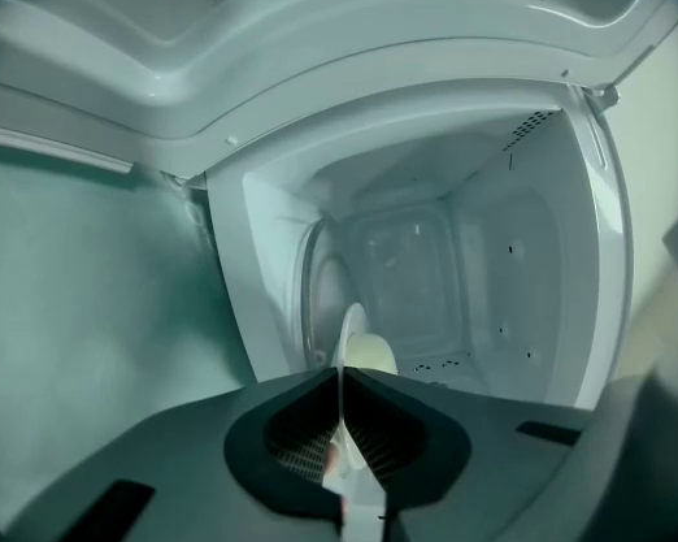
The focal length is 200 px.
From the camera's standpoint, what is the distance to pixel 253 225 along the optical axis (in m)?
0.099

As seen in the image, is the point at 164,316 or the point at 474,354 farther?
the point at 474,354

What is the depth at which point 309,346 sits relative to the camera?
121 millimetres

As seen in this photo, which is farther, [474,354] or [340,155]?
[474,354]

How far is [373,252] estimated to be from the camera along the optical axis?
1.074ft

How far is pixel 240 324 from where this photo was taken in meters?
0.107

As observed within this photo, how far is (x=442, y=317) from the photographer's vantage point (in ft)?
1.036

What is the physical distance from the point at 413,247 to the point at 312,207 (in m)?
0.205

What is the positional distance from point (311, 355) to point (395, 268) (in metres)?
0.240

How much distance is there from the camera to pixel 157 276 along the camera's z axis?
82 millimetres

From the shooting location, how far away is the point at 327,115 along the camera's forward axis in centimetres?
7.4

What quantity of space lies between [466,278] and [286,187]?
0.948 ft

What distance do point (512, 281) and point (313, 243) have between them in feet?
0.664

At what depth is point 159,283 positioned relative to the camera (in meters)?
0.082

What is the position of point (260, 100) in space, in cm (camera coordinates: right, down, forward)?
(-2.9, -6.4, 5.7)

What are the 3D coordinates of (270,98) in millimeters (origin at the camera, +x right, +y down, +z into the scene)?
(-25, -64, 57)
